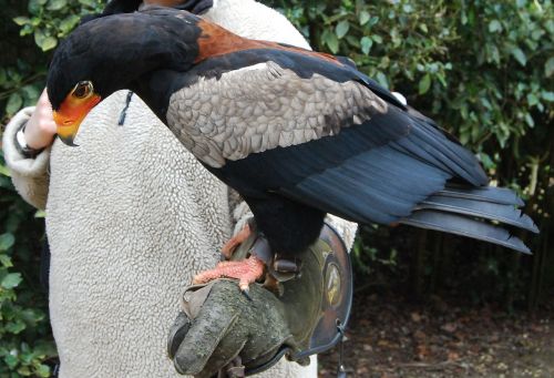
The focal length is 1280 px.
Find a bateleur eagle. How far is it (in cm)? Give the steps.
Location: (284, 130)
Endpoints: (61, 43), (536, 230)
Apparent size = sqrt((536 - 61)^2 + (230 - 43)^2) = 510 px
True size: about 60.3 cm
Depth = focal length * true size / apparent size = 1280 * 60.3 / 510 = 151.3 cm
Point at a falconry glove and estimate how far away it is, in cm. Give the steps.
Location: (265, 316)
Endpoints: (170, 356), (349, 281)
Apparent size = sqrt((349 - 170)^2 + (356 - 281)^2) = 194 px
True size: about 22.1 cm
Depth = focal length * true size / apparent size = 1280 * 22.1 / 194 = 145.8 cm
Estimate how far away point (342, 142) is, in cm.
156.6
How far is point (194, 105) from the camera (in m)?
1.444
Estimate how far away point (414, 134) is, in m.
1.589
